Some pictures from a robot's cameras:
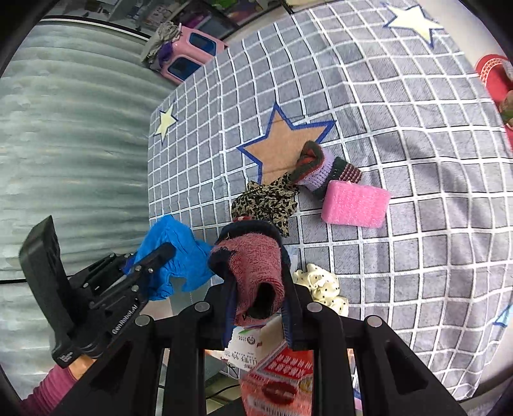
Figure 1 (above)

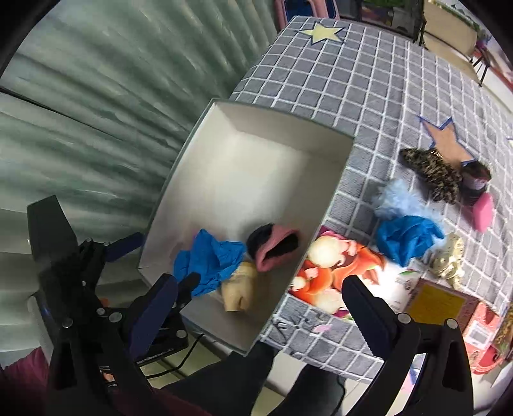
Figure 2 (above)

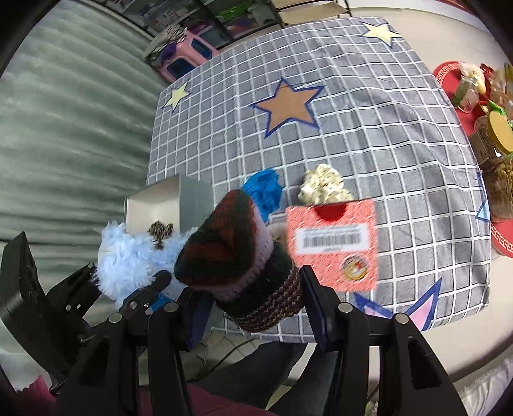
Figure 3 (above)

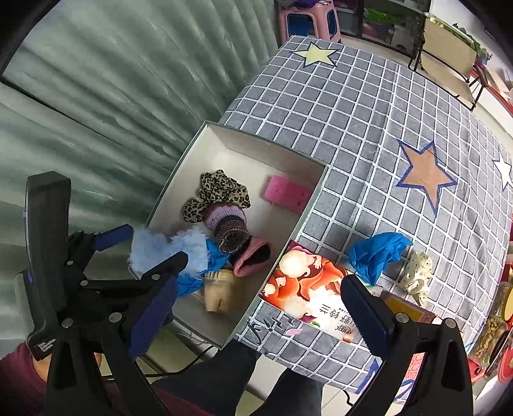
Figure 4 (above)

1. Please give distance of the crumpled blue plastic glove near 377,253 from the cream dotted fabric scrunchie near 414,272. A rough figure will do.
Roughly 0.08 m.
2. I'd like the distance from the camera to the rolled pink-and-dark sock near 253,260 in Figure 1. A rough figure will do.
Roughly 0.11 m.
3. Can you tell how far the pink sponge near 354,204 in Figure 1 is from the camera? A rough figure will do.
Roughly 0.18 m.
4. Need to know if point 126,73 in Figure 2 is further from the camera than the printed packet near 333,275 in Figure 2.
Yes.
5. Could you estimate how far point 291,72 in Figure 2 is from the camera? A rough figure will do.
Roughly 0.31 m.
